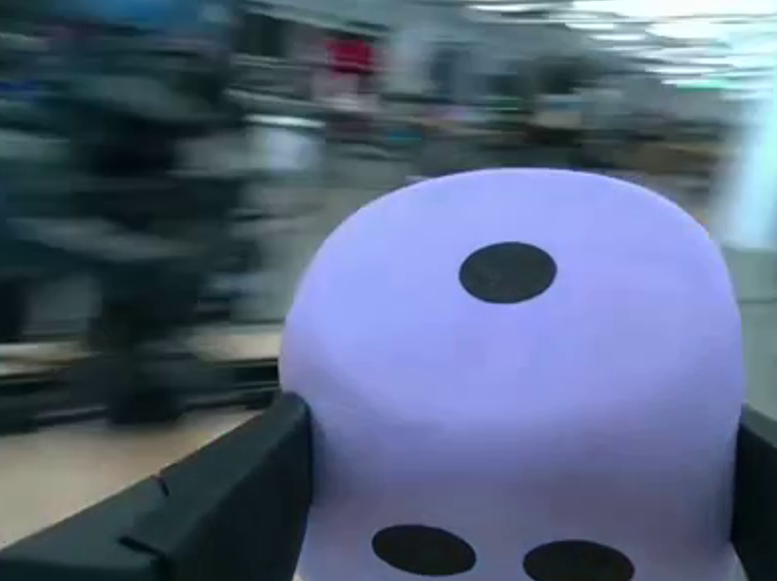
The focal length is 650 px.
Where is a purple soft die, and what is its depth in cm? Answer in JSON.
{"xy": [514, 350], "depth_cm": 9.2}
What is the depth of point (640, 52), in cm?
473.1
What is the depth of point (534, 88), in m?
4.875
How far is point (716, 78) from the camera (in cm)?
467.8
